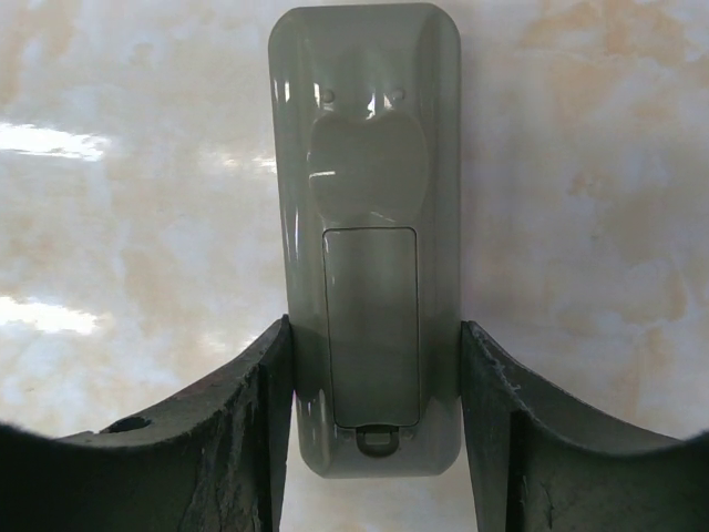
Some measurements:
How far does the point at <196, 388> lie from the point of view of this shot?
9.7 cm.
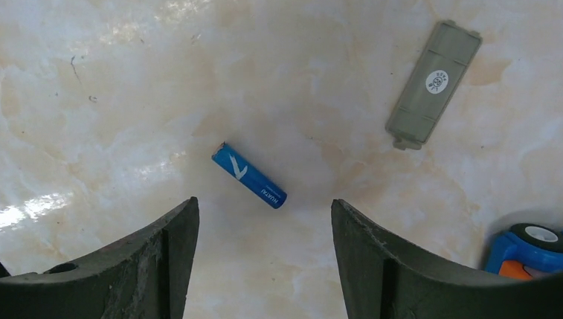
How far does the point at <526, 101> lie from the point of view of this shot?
16.6 cm.
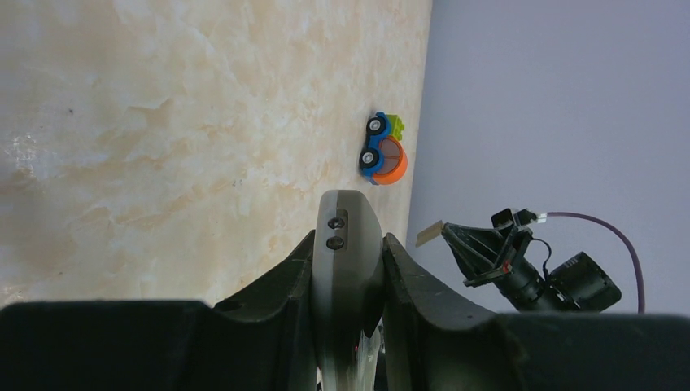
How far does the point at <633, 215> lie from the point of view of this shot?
68.5 cm.
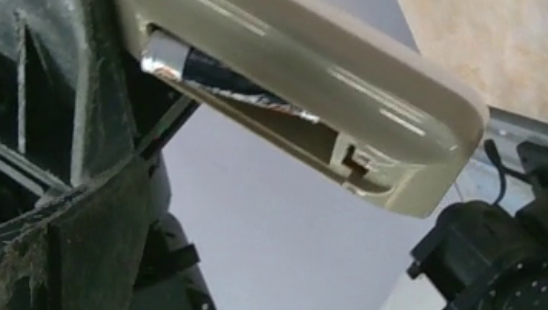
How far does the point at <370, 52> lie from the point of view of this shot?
13.6 cm.
